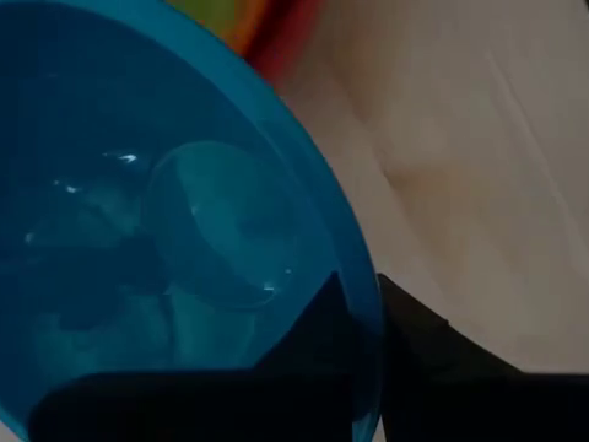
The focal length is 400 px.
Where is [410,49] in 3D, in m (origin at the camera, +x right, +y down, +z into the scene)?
(0.074, -0.109, 0.247)

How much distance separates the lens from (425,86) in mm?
246

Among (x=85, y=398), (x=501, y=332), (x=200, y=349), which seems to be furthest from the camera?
(x=501, y=332)

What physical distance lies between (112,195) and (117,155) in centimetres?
1.7

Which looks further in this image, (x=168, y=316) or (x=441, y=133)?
(x=441, y=133)

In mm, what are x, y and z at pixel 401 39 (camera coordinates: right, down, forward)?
(69, -116, 249)

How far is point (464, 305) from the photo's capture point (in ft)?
0.820

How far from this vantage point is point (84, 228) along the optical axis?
157mm

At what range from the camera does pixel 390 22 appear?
0.250 metres

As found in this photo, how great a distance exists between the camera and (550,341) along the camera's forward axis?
234mm

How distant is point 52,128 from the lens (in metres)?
0.140

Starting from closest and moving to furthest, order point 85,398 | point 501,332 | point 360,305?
1. point 85,398
2. point 360,305
3. point 501,332

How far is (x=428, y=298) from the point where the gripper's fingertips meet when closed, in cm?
16.7

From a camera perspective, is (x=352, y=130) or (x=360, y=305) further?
(x=352, y=130)

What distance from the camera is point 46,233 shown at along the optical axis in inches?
6.17

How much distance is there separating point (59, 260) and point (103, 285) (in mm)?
18

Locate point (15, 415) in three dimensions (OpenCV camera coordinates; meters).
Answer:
(-0.097, 0.068, 0.148)

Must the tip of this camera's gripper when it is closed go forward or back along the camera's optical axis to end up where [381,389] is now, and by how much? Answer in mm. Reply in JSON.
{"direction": "back", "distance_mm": 22}

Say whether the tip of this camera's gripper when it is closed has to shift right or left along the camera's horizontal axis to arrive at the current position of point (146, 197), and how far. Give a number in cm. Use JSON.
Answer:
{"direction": "left", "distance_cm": 7.5}

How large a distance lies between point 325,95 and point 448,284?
0.494ft

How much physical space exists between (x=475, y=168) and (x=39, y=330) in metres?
0.237

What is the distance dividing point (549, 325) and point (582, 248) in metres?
0.053

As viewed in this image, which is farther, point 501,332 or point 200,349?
point 501,332

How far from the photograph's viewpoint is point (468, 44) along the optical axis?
0.235 m

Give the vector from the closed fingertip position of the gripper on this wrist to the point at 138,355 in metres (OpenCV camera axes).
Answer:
(-0.080, 0.030, 0.047)

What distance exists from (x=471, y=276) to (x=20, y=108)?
242 mm

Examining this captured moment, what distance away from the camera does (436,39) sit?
24.2cm
